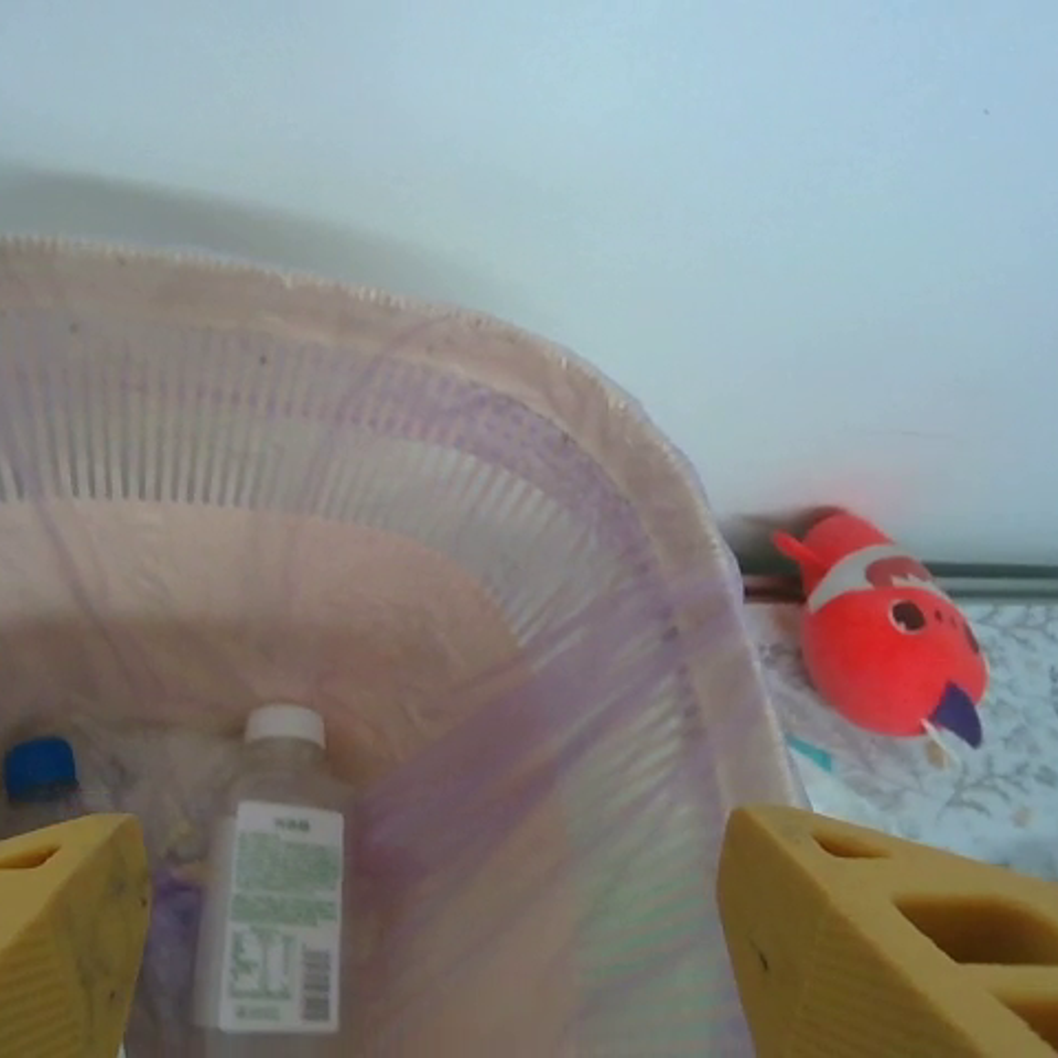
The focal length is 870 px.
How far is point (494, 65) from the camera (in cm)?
30.5
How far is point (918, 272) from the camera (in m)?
0.42
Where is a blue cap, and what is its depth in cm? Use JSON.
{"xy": [40, 765], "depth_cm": 39.5}
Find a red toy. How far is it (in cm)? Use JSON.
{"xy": [893, 655], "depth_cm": 51.2}
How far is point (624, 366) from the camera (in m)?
0.45
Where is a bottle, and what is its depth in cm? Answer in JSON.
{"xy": [272, 924], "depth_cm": 37.1}
